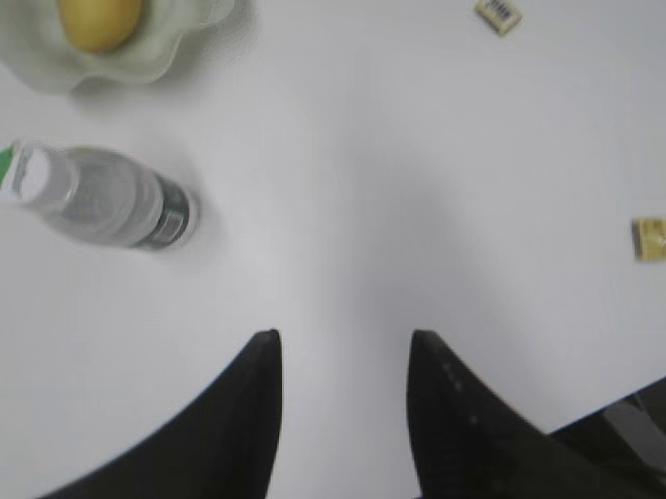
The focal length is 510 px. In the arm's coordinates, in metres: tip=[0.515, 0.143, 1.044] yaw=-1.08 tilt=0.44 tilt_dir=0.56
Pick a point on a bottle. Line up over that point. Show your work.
Bottle: pixel (94, 194)
Spot straight below the gripper: (350, 303)
Offset right in the picture ~ -0.136 m
Offset up in the picture ~ 0.065 m
Picture right, in the arm's axes = (cos(yaw), sin(yaw)) = (cos(-1.08), sin(-1.08)) = (0.471, -0.882)
Picture up, in the arm's axes = (-sin(yaw), cos(yaw)) = (0.882, 0.471)
Move = offset right * picture right + offset up * picture up = -0.136 * (0.471, -0.882) + 0.065 * (0.882, 0.471) = (-0.007, 0.151) m
Target = tip + move = (0.515, 0.143) + (-0.007, 0.151) = (0.508, 0.294) m
Distance to move = sqrt((-0.007)**2 + 0.151**2) = 0.151 m
Already lined up (within 0.02 m)? 0.151 >= 0.02, so no
